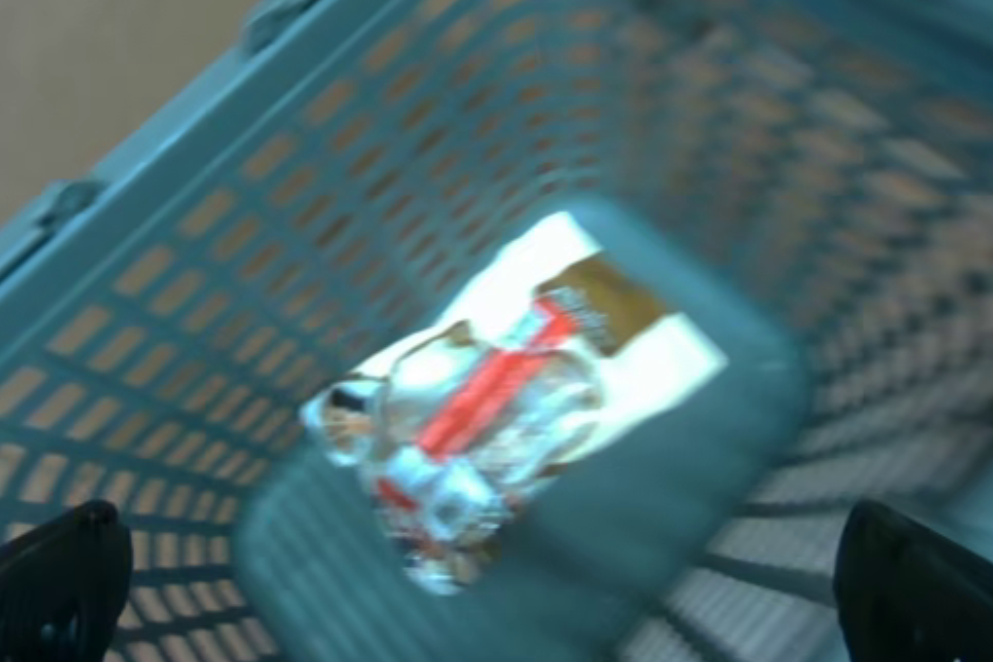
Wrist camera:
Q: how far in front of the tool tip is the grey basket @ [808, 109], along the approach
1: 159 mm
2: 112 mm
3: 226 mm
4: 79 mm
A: 3
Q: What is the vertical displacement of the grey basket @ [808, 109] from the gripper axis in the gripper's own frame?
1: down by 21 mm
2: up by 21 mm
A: 2
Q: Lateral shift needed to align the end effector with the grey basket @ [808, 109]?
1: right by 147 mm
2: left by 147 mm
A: 1
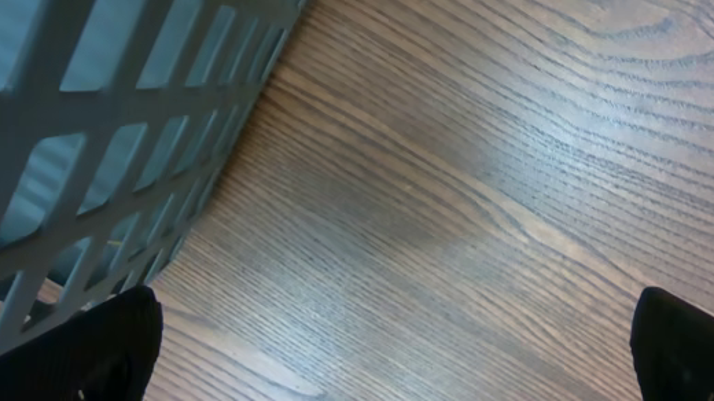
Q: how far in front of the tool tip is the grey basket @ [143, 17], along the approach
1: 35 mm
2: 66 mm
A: 1
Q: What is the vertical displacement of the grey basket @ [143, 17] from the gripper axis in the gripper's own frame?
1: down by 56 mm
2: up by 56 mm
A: 2
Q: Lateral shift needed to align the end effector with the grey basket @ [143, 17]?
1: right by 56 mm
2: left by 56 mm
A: 2
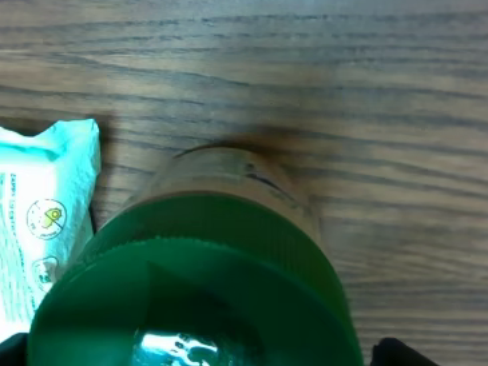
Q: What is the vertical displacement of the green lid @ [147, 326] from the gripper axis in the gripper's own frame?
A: up by 17 mm
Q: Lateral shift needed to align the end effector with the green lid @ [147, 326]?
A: left by 11 mm
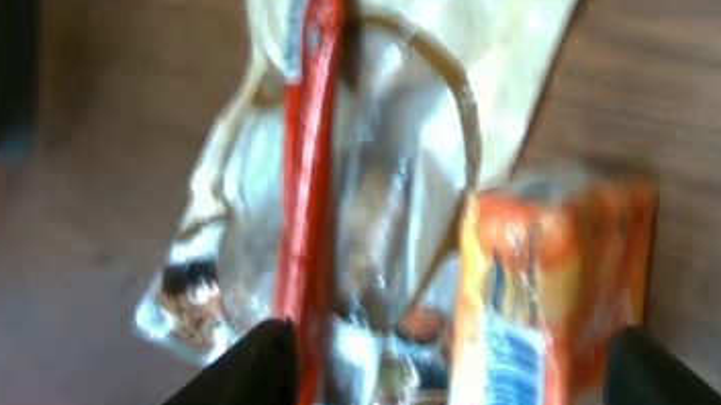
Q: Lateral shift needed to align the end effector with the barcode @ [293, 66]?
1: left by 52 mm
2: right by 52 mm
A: 1
